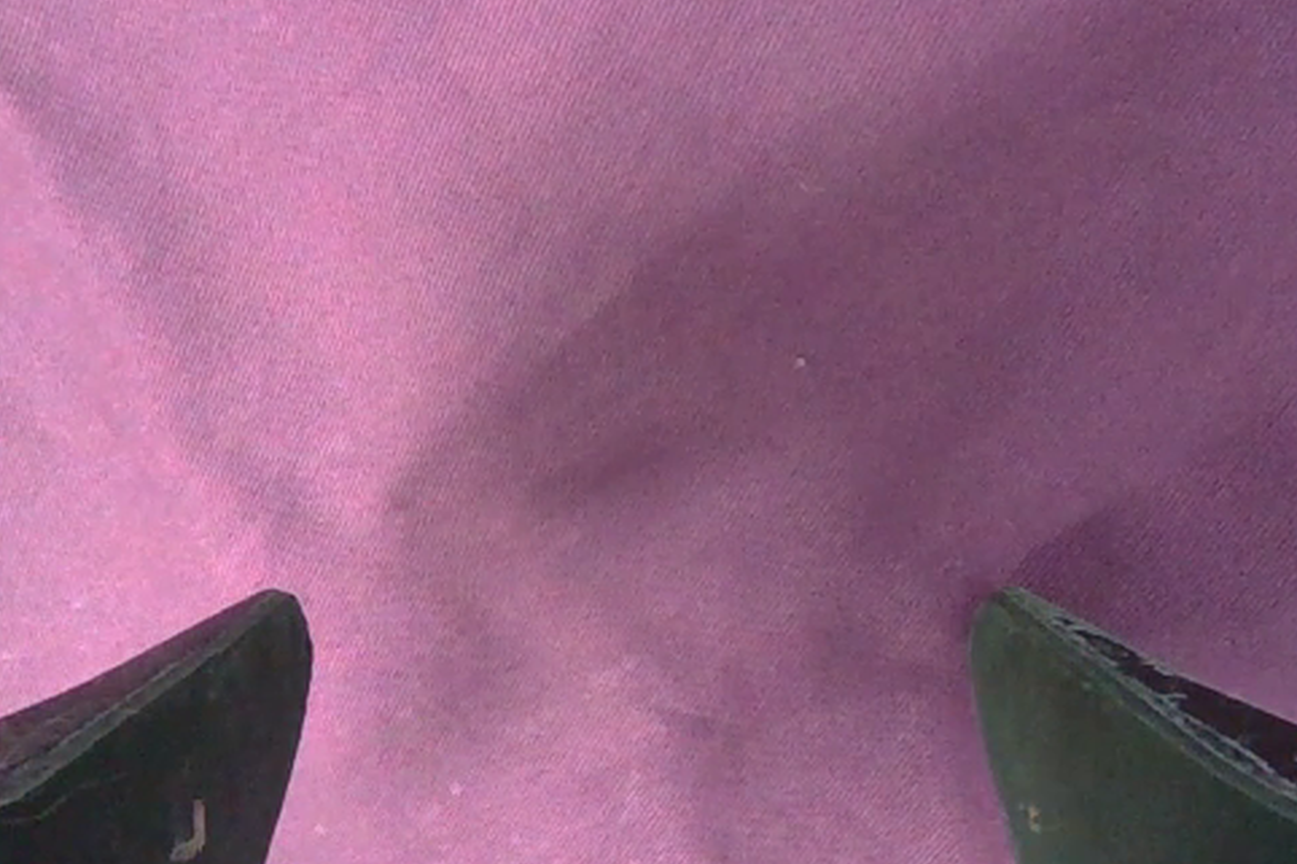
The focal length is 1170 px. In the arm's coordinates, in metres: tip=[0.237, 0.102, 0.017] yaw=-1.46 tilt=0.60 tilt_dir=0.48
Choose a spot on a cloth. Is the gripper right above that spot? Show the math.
Cloth: at (636, 243)
Spot straight below the gripper: (660, 576)
Gap right in the image ≈ -0.002 m
Gap up in the image ≈ 0.045 m
Image right, in the arm's axes = (cos(yaw), sin(yaw)) = (cos(-1.46), sin(-1.46)) = (0.111, -0.994)
Image up, in the arm's axes = (-sin(yaw), cos(yaw)) = (0.994, 0.111)
Move = gap right × image right + gap up × image up = -0.002 × (0.111, -0.994) + 0.045 × (0.994, 0.111) = (0.045, 0.007) m
Target = tip + move = (0.237, 0.102) + (0.045, 0.007) = (0.282, 0.109) m
Distance to move = √(0.045² + 0.007²) = 0.046 m
Lined up (within 0.02 m)? 0.046 ≥ 0.02, so no
